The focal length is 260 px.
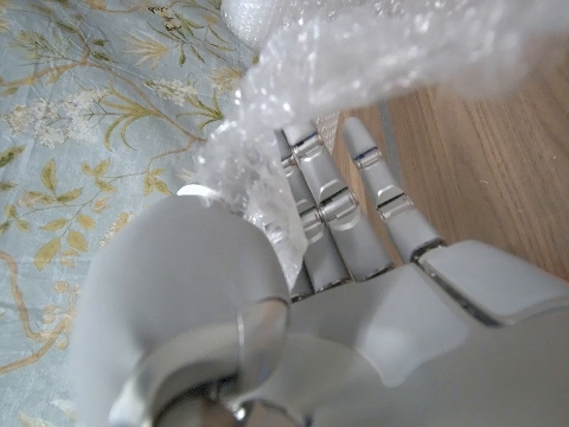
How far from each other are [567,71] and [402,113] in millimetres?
180

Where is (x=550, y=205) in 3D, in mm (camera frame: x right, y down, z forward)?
(213, -6, 195)

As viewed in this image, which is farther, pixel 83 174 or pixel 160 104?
pixel 160 104

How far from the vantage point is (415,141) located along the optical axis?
33.4cm

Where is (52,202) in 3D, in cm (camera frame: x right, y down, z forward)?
(-34.0, -1.5, 41.7)

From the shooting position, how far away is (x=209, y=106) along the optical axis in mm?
618

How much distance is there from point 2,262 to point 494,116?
600 millimetres

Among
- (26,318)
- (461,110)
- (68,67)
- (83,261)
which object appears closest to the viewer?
(461,110)

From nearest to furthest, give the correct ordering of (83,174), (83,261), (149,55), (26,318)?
1. (26,318)
2. (83,261)
3. (83,174)
4. (149,55)

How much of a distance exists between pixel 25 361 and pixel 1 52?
1.576ft

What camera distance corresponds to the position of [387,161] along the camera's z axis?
38.0 cm

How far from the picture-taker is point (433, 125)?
31.1cm

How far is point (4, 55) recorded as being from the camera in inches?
19.54

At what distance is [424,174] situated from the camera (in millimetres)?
313

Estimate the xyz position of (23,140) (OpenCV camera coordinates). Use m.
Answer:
(-0.404, -0.104, 0.446)

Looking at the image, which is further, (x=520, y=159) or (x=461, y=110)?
(x=461, y=110)

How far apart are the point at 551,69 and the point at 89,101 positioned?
2.113 ft

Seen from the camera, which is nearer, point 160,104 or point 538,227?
point 538,227

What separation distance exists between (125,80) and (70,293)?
0.389 metres

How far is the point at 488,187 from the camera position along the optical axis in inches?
9.46

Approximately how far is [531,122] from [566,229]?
3.46 inches

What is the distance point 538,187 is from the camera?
203 mm

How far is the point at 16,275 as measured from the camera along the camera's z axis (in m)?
0.366
